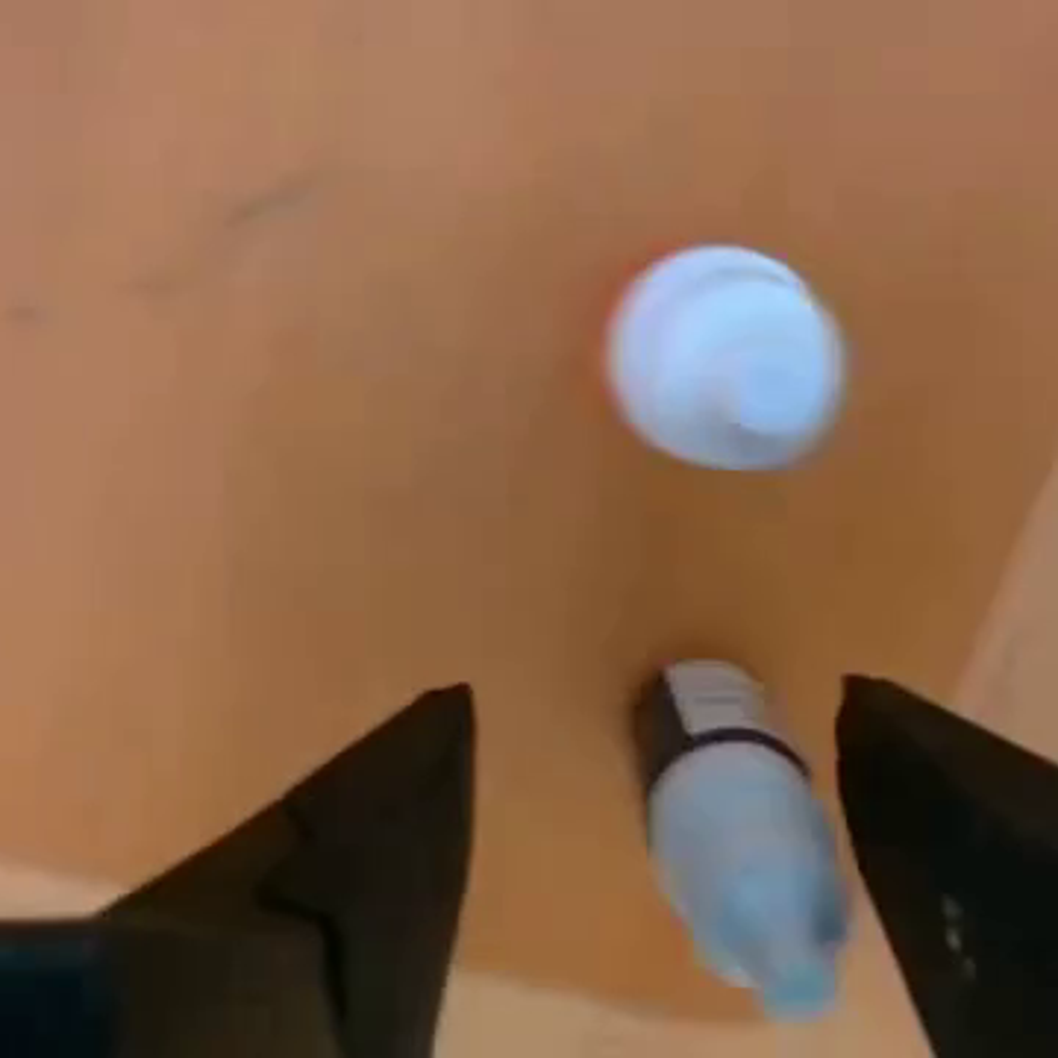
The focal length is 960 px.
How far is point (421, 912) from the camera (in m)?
0.08
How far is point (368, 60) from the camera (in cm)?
10.2
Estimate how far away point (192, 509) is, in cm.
11.5
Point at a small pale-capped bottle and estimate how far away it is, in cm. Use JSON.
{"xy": [730, 839], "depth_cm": 8.1}
